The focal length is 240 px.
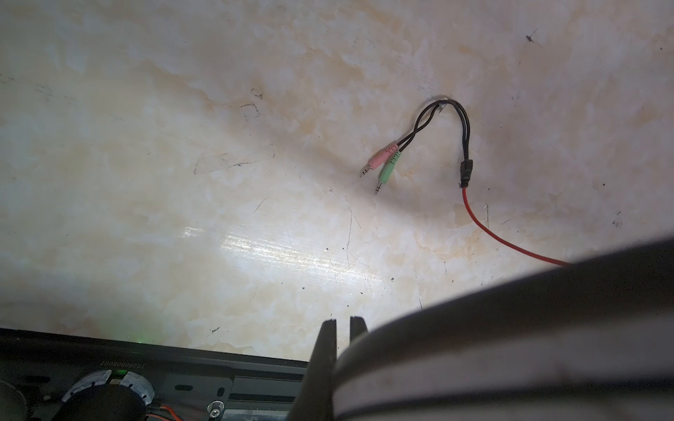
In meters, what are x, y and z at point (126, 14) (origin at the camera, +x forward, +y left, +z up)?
(0.169, 0.154, 0.125)

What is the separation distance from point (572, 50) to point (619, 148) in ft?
0.559

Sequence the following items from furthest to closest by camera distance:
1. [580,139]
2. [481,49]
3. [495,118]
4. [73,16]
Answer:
[580,139], [495,118], [481,49], [73,16]

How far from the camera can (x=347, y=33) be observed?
21.1 cm

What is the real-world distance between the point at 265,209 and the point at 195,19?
0.150m

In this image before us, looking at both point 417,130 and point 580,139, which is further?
point 580,139

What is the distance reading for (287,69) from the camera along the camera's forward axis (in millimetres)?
204

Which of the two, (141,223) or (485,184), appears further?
(485,184)

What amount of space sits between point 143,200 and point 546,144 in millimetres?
445

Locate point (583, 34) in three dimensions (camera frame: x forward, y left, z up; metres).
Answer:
(0.278, -0.288, 0.183)

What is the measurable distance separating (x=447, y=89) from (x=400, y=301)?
0.770 feet

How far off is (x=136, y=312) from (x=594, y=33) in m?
0.573

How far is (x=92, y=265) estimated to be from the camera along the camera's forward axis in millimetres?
199

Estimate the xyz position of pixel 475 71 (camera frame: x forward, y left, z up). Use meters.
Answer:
(0.252, -0.144, 0.128)

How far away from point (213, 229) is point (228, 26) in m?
0.160

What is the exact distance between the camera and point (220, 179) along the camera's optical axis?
0.210 m

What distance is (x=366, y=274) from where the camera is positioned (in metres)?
0.273

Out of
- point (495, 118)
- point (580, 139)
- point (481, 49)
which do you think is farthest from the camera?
point (580, 139)

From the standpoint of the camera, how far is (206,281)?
0.227m

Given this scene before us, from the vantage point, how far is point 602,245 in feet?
1.239

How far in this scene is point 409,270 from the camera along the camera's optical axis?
288mm

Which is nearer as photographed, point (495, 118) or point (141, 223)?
point (141, 223)

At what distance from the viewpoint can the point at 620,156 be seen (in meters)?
0.342
